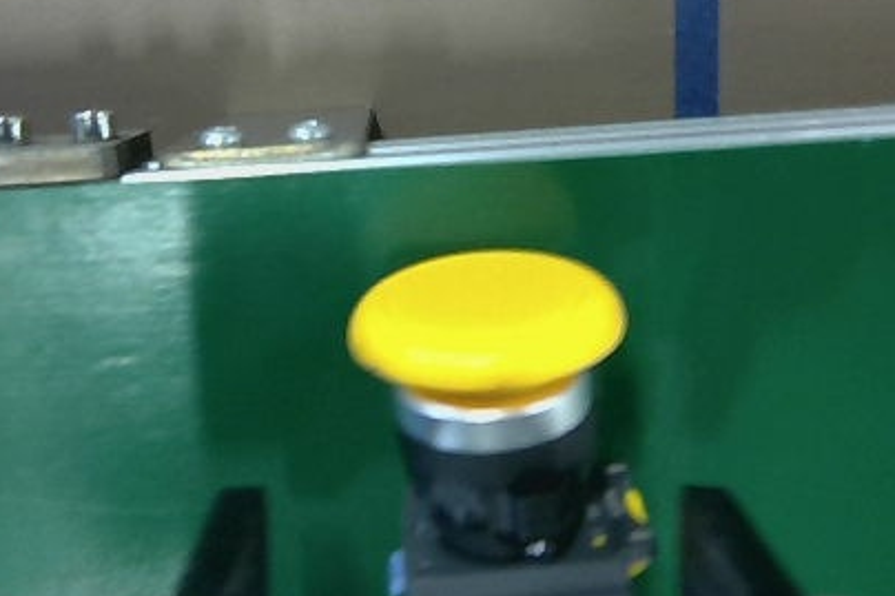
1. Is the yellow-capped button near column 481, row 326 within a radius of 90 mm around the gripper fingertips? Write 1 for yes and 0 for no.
1
